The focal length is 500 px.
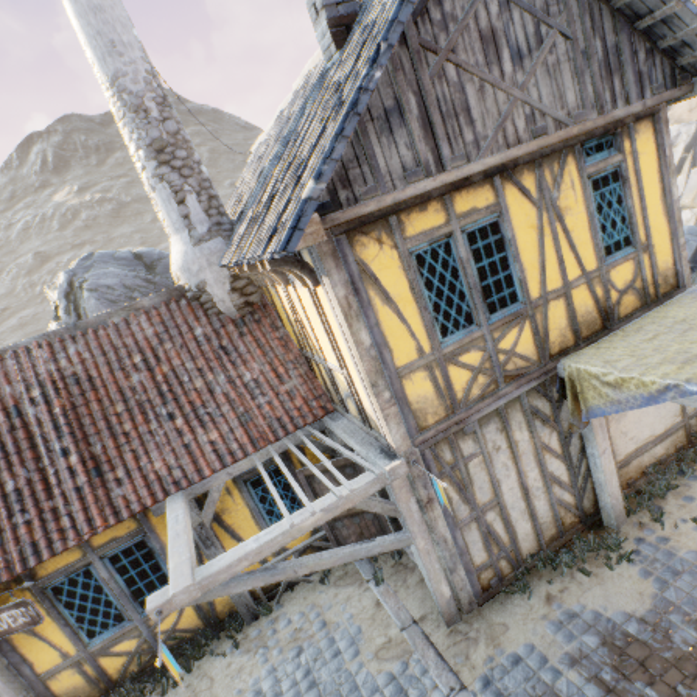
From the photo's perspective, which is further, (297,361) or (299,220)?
(297,361)

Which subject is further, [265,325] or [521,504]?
[265,325]

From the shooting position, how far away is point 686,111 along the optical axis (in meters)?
53.7

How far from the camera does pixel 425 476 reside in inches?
259

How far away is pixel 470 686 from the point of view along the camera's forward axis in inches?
239

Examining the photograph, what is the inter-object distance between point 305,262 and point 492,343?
269 centimetres

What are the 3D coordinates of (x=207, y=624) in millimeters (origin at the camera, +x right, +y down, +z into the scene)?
(-2478, 4980, 8974)

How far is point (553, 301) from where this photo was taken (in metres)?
6.94

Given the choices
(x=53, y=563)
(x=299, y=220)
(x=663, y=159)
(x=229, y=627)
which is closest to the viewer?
(x=299, y=220)

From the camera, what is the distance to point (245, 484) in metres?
8.95

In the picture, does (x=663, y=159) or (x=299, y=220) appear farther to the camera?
(x=663, y=159)

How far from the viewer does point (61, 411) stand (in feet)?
28.8

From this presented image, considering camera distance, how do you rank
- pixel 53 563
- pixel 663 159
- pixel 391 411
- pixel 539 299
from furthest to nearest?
pixel 53 563 > pixel 663 159 > pixel 539 299 > pixel 391 411

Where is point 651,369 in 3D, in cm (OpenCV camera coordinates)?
(367, 26, 562)

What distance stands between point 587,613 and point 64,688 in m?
8.36

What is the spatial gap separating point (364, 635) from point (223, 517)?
316 cm

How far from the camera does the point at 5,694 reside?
7.95 meters

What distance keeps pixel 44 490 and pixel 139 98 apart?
22.0ft

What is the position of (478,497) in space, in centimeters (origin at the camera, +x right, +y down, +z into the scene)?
(191, 218, 695)

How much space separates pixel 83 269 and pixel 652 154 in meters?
16.1

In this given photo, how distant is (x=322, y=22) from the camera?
287 inches

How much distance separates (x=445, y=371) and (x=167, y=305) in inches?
237

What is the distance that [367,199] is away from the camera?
5.56 metres
